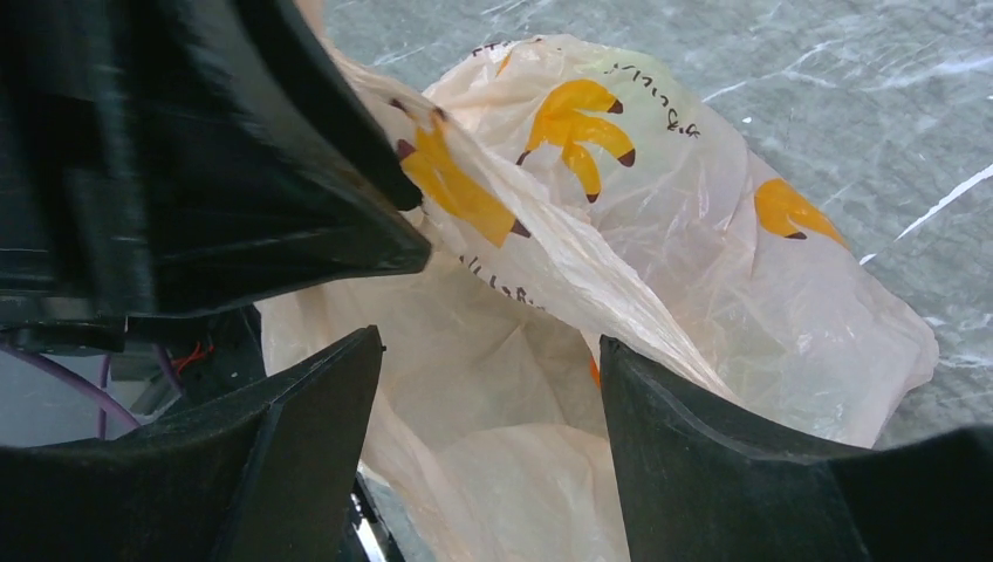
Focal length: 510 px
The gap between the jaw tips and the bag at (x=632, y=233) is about 89 millimeters.
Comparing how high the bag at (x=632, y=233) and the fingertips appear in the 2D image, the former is higher.
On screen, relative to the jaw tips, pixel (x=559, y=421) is lower.
